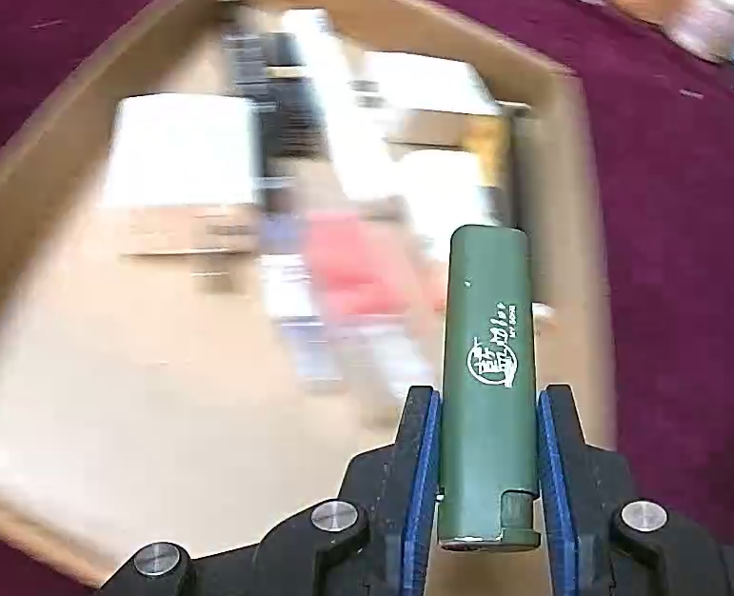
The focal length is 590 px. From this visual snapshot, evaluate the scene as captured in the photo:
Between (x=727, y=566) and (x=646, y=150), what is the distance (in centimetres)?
36.5

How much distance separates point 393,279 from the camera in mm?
230

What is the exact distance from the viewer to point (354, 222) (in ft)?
0.780

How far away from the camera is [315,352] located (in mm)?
202

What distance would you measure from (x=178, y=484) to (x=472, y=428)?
0.099 m

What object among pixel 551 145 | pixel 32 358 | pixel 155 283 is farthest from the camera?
pixel 551 145

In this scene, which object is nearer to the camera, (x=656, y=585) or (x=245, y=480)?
(x=656, y=585)

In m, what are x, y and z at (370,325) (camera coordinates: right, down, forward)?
(0.001, 0.010, 0.214)

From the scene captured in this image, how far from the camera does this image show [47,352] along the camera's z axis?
0.171 meters

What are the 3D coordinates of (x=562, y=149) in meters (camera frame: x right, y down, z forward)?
(0.096, -0.074, 0.273)

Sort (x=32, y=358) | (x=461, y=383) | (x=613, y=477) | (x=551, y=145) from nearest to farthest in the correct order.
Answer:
(x=613, y=477) → (x=461, y=383) → (x=32, y=358) → (x=551, y=145)

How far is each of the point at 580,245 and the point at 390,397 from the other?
101 mm

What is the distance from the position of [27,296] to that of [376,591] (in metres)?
0.165

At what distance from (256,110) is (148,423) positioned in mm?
137

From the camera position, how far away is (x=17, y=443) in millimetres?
152

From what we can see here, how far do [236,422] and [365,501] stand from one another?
0.102 m

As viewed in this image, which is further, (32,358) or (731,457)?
(731,457)

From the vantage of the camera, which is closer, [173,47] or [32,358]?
[32,358]

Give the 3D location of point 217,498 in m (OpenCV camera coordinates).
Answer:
(-0.046, 0.059, 0.164)

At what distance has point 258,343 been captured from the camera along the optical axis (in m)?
0.197

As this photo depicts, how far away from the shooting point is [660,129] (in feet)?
1.281

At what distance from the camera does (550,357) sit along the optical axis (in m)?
0.215

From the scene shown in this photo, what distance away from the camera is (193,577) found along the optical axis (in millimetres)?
72
